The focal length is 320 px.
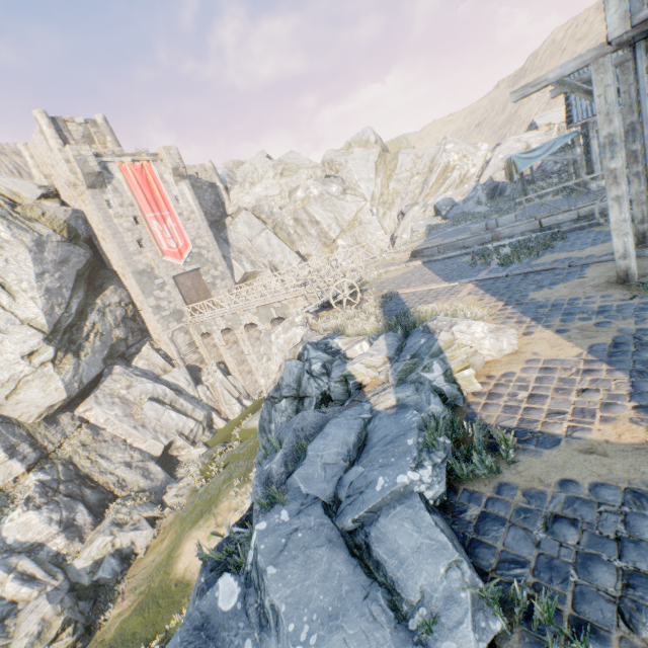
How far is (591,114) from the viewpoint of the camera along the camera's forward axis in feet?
50.2

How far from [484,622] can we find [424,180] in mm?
37575

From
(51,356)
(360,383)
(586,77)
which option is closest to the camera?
(360,383)

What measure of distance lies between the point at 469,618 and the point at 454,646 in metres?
0.20

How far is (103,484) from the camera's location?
19406mm

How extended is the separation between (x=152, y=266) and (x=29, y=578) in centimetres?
2043

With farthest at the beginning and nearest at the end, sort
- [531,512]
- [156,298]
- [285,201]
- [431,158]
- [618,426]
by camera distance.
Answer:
[285,201] > [431,158] > [156,298] > [618,426] > [531,512]

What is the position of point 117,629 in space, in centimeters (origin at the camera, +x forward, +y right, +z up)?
(1285, -817, -1211)

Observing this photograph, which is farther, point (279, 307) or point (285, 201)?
point (285, 201)

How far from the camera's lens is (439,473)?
346 cm

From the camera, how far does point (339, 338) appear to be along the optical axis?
8648 millimetres

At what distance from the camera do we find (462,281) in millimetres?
10055

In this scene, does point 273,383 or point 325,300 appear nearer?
point 273,383

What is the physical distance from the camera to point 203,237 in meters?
31.2

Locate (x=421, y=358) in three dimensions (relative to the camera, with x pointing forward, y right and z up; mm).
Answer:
(5305, 1600, -572)

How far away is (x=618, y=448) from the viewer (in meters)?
3.23

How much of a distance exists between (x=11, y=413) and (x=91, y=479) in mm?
6340

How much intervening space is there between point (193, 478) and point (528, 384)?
19.6 meters

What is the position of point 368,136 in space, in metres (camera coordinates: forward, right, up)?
(38.84, 5.28, 22.52)

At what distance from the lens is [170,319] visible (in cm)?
2756

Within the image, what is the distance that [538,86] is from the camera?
592cm

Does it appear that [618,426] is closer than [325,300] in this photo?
Yes

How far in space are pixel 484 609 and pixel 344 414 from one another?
3029 mm
